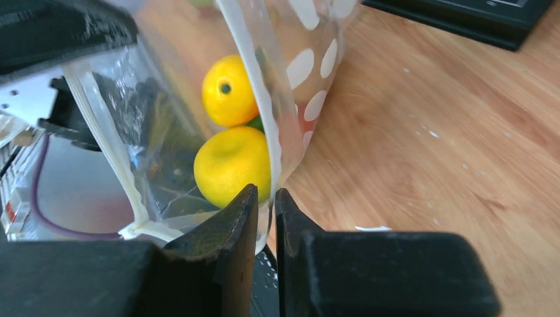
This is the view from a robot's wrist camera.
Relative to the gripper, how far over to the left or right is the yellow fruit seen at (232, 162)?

Left by 27 millimeters

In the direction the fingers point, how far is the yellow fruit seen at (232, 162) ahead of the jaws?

48 millimeters

